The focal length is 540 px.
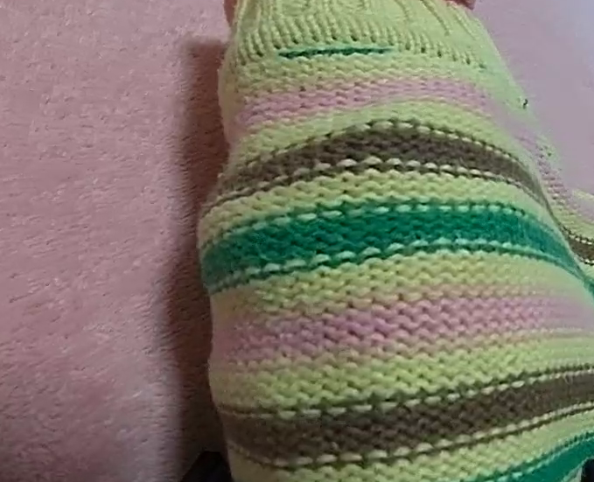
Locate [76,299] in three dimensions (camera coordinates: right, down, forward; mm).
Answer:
(-41, 9, 93)

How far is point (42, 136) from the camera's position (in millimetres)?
100

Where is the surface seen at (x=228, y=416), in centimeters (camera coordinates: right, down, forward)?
(-1.1, 2.7, 7.9)

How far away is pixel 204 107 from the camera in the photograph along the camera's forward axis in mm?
121

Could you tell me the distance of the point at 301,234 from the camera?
0.252ft

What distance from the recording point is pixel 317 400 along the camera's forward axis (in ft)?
0.232

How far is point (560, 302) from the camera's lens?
8.6 centimetres

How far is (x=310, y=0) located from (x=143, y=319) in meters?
0.068

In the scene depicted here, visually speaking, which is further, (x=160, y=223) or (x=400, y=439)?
(x=160, y=223)

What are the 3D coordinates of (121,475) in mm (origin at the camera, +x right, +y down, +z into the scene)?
(-33, 40, 86)

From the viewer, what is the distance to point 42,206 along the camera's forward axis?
0.096 m

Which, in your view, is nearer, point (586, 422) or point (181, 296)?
point (586, 422)

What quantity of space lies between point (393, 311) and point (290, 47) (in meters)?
0.050

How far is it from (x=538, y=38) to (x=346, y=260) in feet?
0.673

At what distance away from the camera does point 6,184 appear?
0.093 metres

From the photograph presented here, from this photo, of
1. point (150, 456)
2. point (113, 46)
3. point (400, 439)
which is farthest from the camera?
point (113, 46)

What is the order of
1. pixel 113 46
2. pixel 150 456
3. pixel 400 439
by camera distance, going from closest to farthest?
pixel 400 439 < pixel 150 456 < pixel 113 46

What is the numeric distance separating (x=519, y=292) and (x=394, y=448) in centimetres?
3.2

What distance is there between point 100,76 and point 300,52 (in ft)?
0.157

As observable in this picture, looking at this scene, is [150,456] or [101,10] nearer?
[150,456]

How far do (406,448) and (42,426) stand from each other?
2.43 inches

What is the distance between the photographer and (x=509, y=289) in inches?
3.10

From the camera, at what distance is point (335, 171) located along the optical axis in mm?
79
